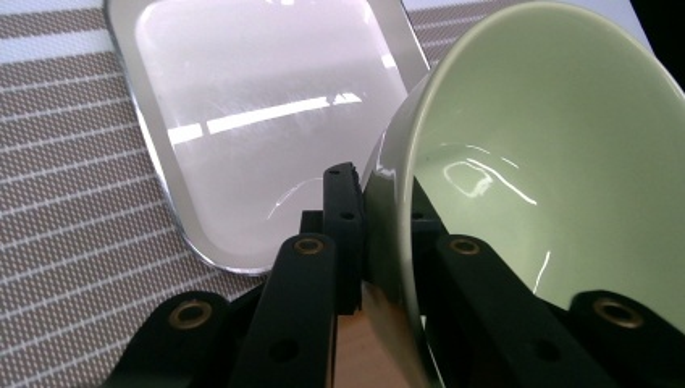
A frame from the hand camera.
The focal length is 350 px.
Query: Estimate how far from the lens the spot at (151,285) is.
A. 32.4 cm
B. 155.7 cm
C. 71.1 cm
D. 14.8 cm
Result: D.
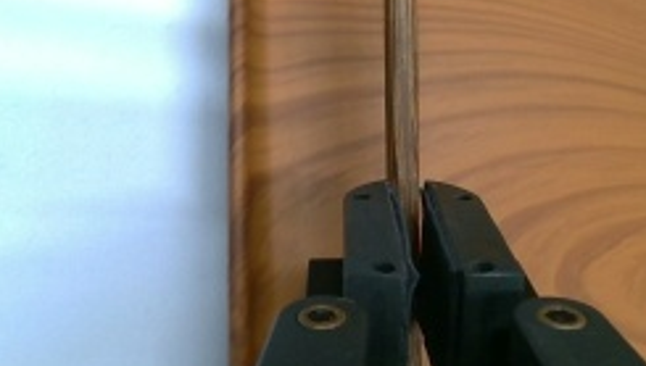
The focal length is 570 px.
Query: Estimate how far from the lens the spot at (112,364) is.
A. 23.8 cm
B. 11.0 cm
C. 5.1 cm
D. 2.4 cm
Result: B.
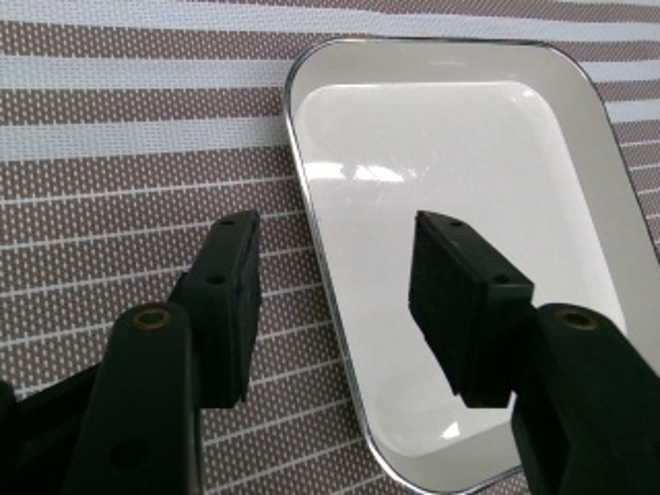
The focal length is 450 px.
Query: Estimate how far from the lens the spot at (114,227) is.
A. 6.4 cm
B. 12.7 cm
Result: B.
